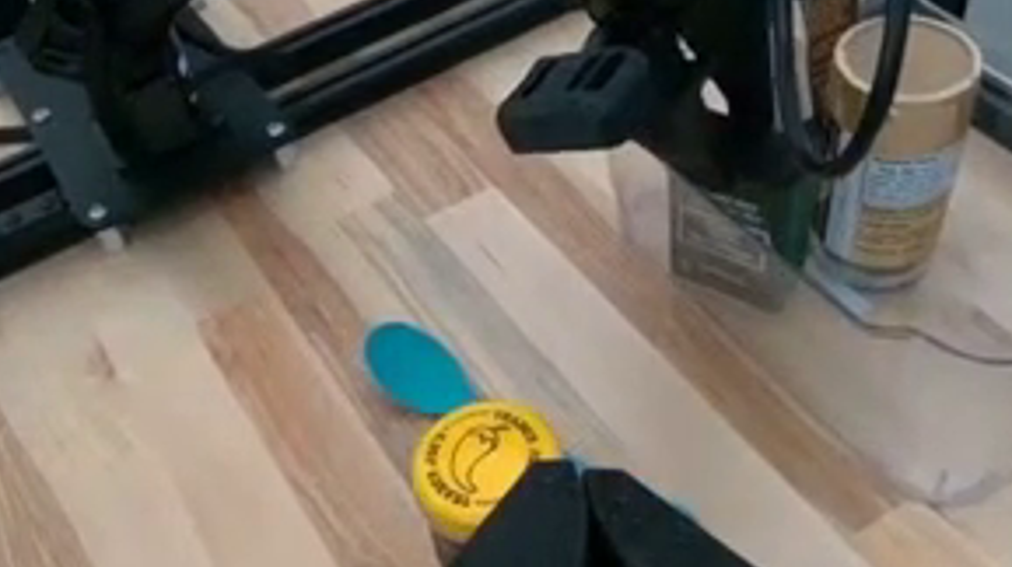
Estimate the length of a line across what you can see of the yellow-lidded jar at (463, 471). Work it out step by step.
Physical span ≈ 4.8 cm
Endpoints: (423, 511), (529, 409)
Span in pixels = √((529 − 423)² + (511 − 409)²) = 147 px
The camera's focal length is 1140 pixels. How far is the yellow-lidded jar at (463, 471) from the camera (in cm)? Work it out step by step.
Depth = focal length × physical span ÷ span in pixels = 1140 × 4.8 ÷ 147 = 37.2 cm
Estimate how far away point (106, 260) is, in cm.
61.5
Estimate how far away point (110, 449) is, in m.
0.529
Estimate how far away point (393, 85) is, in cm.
68.1
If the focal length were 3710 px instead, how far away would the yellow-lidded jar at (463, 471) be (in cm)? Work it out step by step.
Depth = focal length × physical span ÷ span in pixels = 3710 × 4.8 ÷ 147 = 121.1 cm
